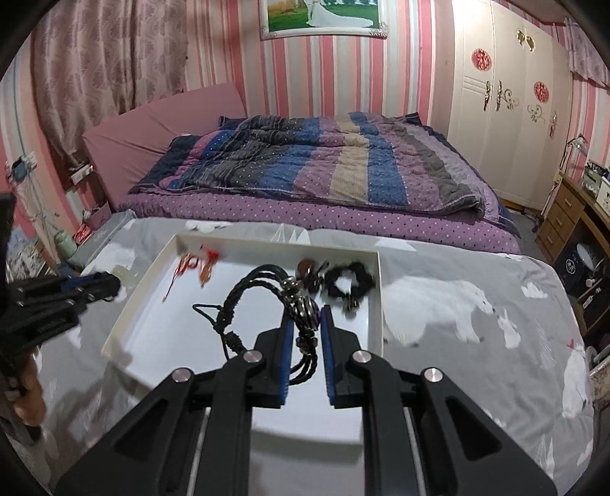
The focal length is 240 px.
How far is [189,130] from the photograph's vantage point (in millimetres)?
1641

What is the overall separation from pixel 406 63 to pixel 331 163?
185.5 cm

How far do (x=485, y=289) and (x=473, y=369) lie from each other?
5.48 inches

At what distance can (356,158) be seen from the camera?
3.904ft

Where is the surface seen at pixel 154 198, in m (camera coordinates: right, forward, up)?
(-0.827, 1.079, 0.284)

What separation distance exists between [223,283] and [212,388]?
0.897 feet

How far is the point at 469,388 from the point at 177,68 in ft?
7.981

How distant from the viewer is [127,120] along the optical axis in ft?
3.478

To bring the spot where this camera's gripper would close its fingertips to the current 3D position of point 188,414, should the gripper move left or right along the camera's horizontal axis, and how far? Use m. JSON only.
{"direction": "left", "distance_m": 0.035}

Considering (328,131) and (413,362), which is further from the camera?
(328,131)

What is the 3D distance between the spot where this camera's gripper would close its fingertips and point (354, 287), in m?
0.172

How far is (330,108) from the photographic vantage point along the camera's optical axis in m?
2.277

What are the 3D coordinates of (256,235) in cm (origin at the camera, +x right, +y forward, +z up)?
(-8.3, 39.4, 2.5)

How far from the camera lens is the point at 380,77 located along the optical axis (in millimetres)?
1901

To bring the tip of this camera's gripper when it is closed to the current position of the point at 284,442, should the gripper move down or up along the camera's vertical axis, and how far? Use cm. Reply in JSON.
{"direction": "down", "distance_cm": 15.1}

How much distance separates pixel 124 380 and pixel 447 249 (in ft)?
1.748

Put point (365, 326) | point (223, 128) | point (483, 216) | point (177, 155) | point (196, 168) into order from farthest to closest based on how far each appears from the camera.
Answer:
point (223, 128) > point (177, 155) > point (196, 168) > point (483, 216) > point (365, 326)

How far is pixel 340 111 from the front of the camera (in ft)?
7.491

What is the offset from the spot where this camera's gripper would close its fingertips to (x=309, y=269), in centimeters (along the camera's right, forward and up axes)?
(0.4, 19.4, 1.1)

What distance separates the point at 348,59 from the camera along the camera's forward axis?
1836mm

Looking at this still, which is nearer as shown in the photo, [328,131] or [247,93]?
[328,131]

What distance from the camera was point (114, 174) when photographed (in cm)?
105.6

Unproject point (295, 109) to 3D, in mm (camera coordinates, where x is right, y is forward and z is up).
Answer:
(-117, 2358, 1626)

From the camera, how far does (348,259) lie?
0.324m

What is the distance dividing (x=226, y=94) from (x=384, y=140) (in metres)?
1.846

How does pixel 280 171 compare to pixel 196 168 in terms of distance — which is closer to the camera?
pixel 280 171

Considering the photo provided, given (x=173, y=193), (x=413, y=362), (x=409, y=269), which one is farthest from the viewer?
(x=173, y=193)
